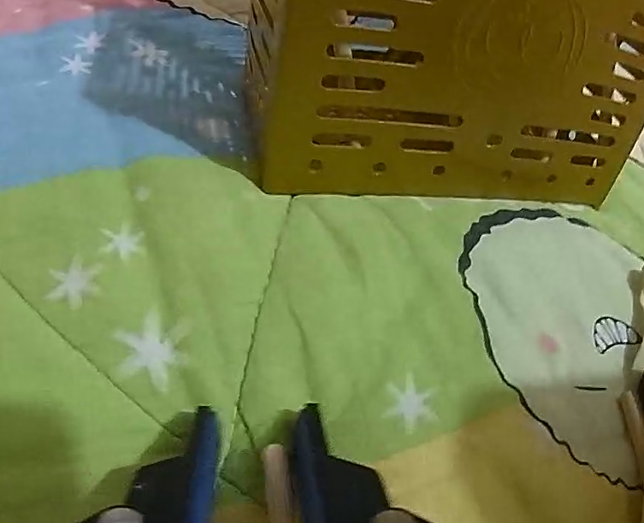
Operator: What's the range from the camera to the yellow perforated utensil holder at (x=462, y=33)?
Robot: 14 centimetres
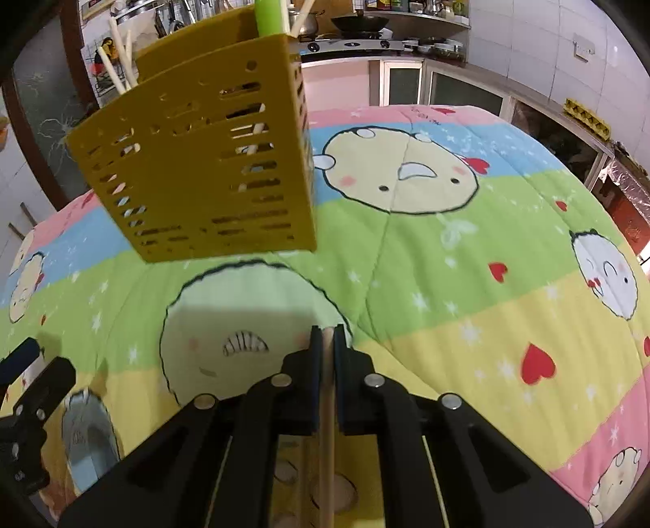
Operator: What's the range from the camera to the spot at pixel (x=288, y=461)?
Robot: 9 centimetres
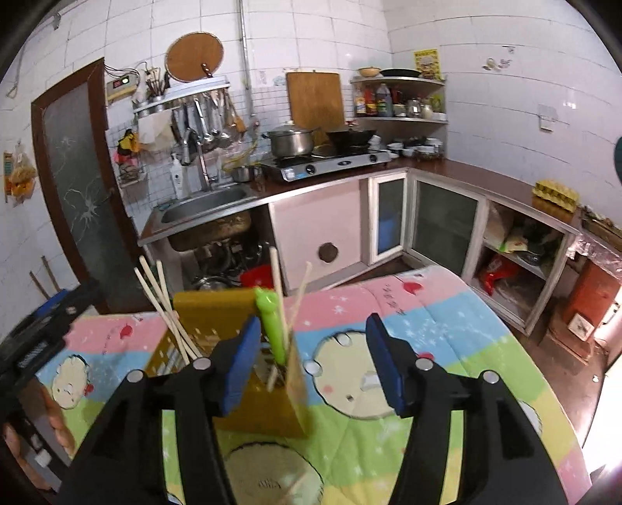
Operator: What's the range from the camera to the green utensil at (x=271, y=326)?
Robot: 20 centimetres
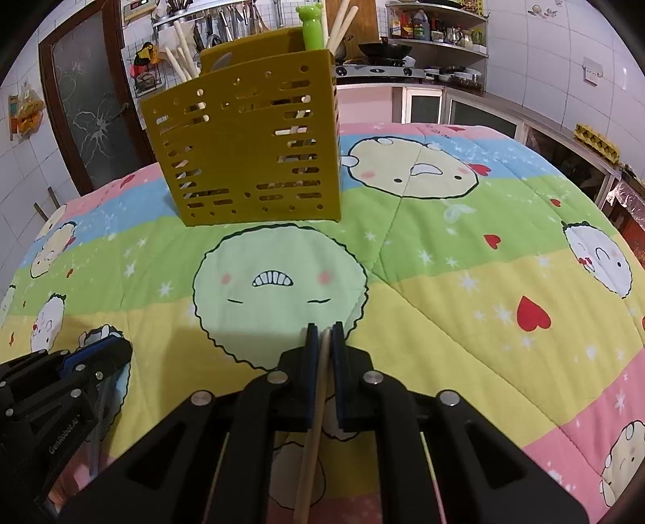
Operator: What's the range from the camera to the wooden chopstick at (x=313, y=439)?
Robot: 9 centimetres
